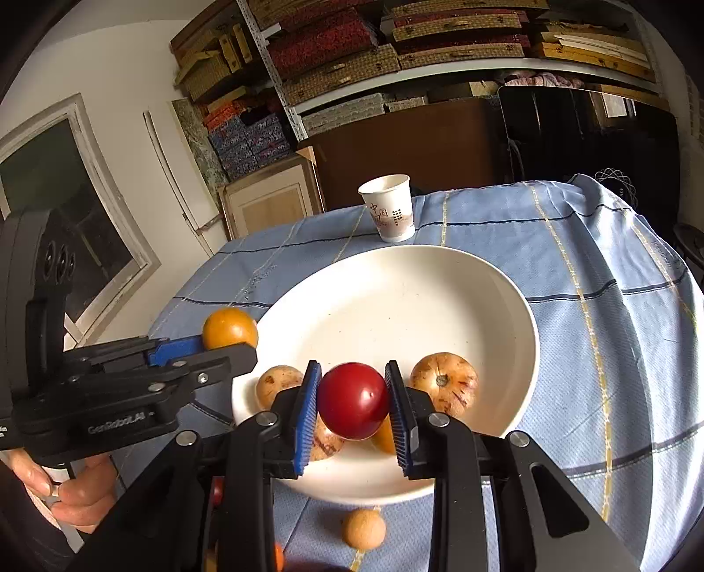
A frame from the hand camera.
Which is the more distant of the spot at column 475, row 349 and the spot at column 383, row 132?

The spot at column 383, row 132, it's more distant.

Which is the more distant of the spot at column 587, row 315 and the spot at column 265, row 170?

The spot at column 265, row 170, it's more distant.

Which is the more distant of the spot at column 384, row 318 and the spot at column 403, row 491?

The spot at column 384, row 318, it's more distant.

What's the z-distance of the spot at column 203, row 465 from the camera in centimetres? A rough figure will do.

Depth: 6 centimeters.

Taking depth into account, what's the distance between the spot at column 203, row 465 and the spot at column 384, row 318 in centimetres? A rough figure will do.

My estimate is 22 centimeters.

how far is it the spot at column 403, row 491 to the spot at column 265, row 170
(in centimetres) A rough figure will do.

Best guess: 143 centimeters.

